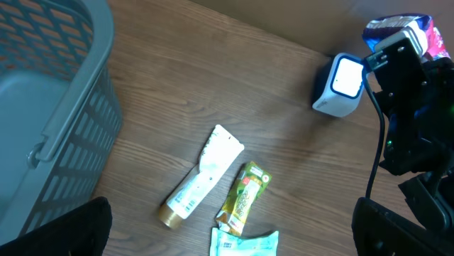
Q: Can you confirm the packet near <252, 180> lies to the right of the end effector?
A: yes
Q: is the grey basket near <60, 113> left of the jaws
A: yes
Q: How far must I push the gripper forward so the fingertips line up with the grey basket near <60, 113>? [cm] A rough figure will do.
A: The grey basket near <60, 113> is 10 centimeters ahead.
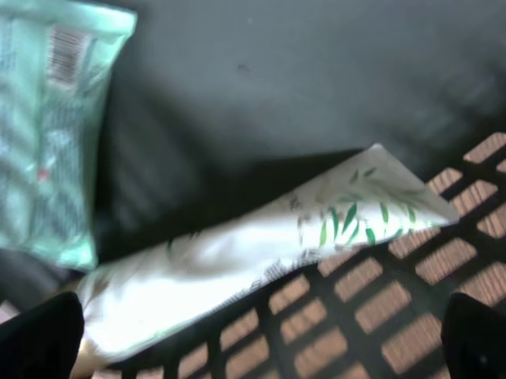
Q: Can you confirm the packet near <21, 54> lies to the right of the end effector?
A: no
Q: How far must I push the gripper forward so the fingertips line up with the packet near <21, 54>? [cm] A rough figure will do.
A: The packet near <21, 54> is 9 centimeters ahead.
